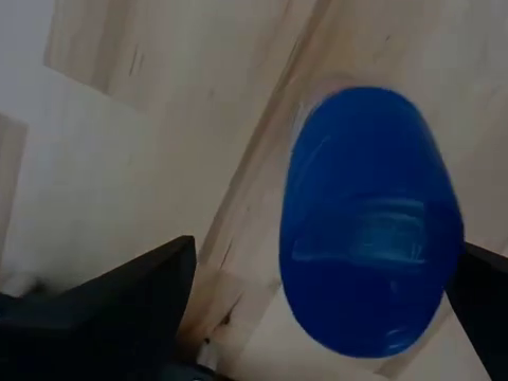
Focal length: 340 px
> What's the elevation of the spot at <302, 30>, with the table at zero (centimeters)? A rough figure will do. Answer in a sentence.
Its height is 0 centimetres.
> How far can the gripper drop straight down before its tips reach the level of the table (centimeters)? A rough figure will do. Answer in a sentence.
The drop is 6 centimetres.
